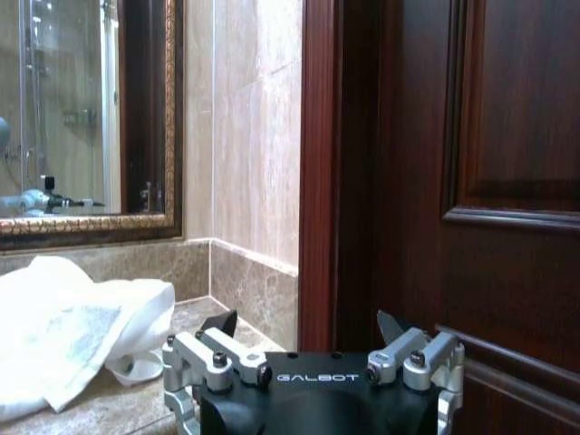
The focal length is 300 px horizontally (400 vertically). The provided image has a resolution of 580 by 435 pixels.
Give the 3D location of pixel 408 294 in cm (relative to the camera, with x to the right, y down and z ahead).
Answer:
(19.1, 9.0, 48.5)

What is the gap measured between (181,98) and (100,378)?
19.73 inches

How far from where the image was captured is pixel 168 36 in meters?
0.706

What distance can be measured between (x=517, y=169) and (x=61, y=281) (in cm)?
68.0

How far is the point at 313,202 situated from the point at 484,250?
0.250m

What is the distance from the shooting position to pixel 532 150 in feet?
1.186

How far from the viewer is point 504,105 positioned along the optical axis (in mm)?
383

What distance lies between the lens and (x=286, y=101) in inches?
22.77

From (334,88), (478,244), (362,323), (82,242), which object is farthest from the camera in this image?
(82,242)

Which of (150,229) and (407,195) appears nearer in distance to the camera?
(407,195)

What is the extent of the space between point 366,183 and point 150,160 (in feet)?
1.694

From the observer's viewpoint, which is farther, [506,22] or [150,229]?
[150,229]

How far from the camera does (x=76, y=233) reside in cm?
61.5

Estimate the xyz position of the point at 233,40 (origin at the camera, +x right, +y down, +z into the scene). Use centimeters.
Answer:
(-14.7, -33.9, 73.8)

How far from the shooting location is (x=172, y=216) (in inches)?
28.98

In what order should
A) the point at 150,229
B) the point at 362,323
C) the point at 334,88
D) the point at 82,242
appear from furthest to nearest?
the point at 150,229 → the point at 82,242 → the point at 362,323 → the point at 334,88

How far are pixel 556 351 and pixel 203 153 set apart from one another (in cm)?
76.0

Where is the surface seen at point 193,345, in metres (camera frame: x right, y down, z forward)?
(-0.045, 0.042, 0.133)

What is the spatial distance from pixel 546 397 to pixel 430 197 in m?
0.233

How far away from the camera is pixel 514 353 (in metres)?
0.374

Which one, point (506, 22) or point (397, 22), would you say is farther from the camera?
point (397, 22)

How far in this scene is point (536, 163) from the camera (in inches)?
14.14
